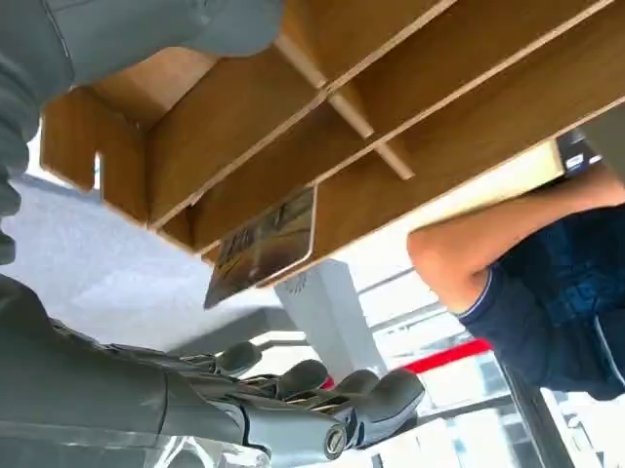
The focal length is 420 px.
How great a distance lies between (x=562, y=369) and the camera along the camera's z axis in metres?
0.637

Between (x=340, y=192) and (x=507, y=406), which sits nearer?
(x=340, y=192)

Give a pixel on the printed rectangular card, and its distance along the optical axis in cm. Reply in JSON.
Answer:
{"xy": [263, 247], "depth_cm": 16.7}

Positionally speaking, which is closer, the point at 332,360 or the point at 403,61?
the point at 403,61

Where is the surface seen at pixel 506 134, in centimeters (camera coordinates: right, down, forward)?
(7.0, -3.6, 15.3)

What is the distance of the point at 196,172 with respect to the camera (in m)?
0.176

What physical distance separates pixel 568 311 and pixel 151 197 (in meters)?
0.646

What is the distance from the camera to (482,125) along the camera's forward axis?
0.523 ft

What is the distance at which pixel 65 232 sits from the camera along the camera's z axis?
1684 mm

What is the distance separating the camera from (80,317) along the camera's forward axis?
2.401 metres

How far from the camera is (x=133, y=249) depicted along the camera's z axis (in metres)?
1.943

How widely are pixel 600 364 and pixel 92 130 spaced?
2.363ft

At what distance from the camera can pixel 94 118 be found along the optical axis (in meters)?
0.190

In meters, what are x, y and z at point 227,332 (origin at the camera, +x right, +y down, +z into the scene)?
(-0.668, 0.774, 3.276)

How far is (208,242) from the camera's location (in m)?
0.197

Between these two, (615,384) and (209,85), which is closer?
(209,85)

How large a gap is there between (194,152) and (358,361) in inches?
44.80

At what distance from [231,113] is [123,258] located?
6.629 ft
